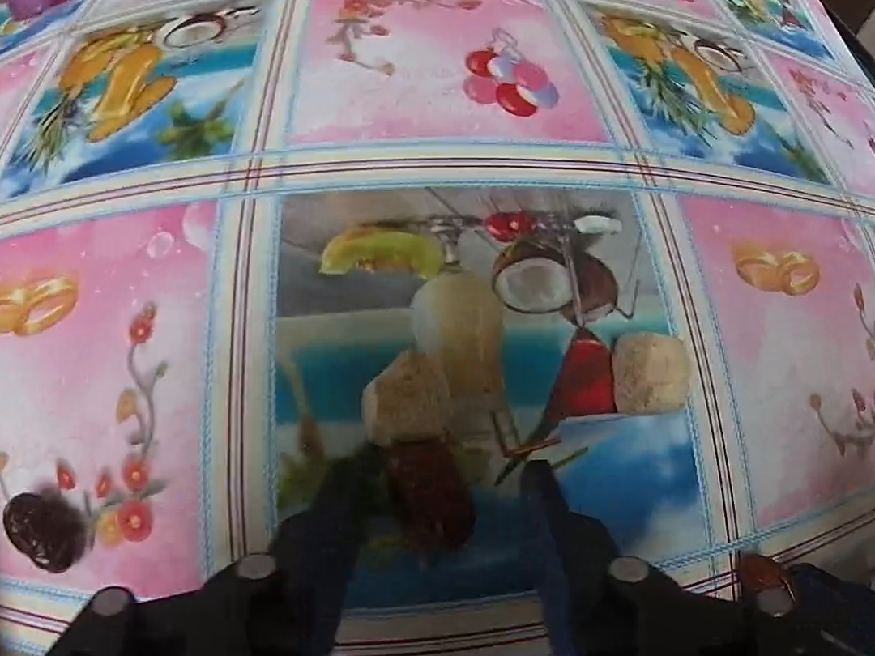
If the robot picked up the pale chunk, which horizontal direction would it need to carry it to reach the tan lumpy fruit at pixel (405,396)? left
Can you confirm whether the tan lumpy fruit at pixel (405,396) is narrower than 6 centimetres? yes
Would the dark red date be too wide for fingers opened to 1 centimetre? yes
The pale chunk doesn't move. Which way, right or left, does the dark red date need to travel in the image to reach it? right
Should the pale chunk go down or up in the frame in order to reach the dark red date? down
